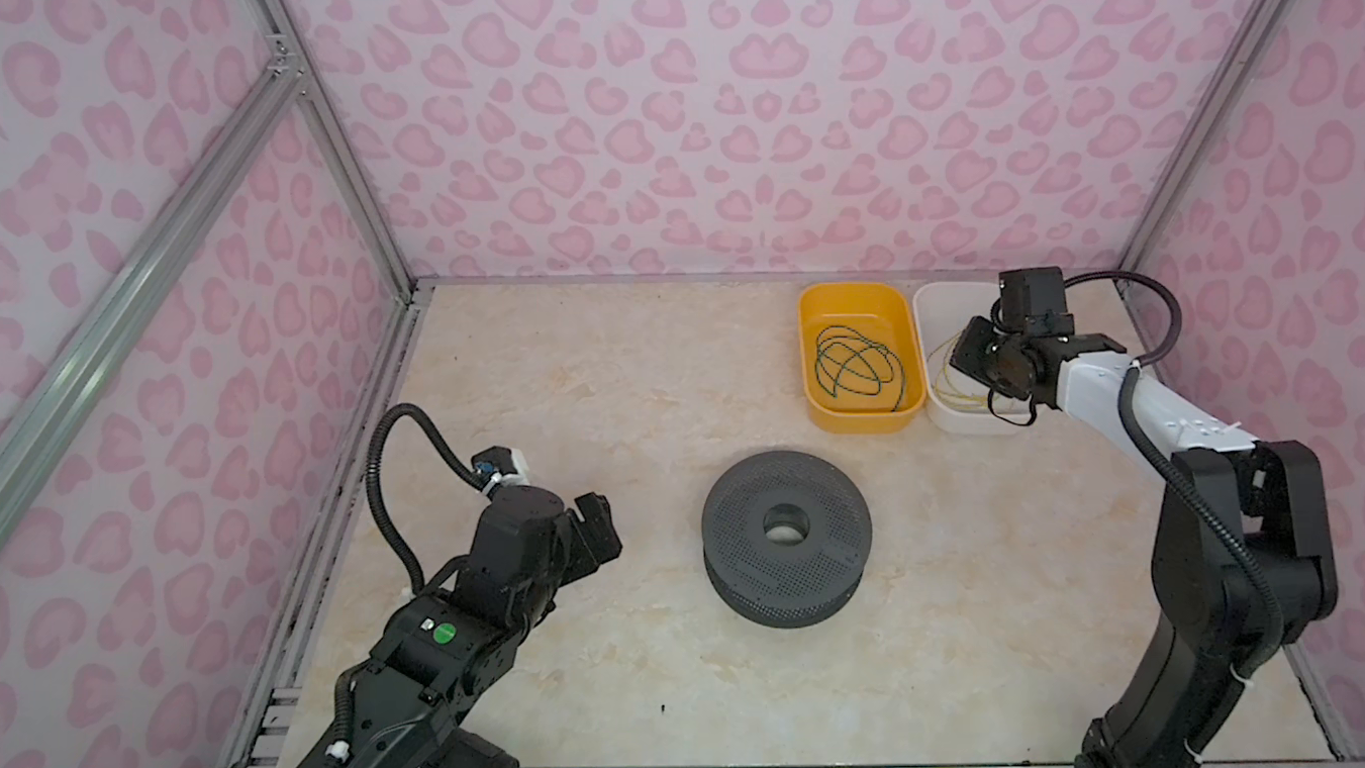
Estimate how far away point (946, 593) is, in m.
0.904
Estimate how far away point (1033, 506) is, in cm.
97.1
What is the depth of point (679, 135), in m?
1.069
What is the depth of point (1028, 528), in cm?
95.6
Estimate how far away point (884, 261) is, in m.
1.251
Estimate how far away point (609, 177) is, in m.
1.115
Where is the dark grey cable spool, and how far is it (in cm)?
(763, 581), 84.4 cm
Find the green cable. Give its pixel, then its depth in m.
(846, 359), 1.111 m
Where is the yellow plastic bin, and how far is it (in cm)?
(863, 347), 111.9 cm
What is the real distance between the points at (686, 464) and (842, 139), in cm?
50.6
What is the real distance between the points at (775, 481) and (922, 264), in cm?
52.3
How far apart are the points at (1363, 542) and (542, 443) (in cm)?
98.0
